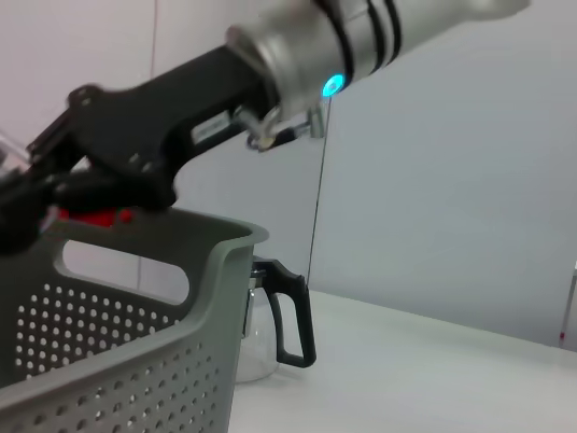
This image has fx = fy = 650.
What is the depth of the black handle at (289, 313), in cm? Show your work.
Real span ≈ 11.1 cm
Edges: (276, 260), (303, 367)
Span in pixels = sqrt((303 - 276)^2 + (367 - 260)^2) = 110 px
Distance = focal length * real span / span in pixels = 650 * 11.1 / 110 = 65.6 cm
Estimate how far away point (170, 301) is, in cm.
44.1
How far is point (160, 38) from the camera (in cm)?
64.0
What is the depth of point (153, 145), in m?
0.357
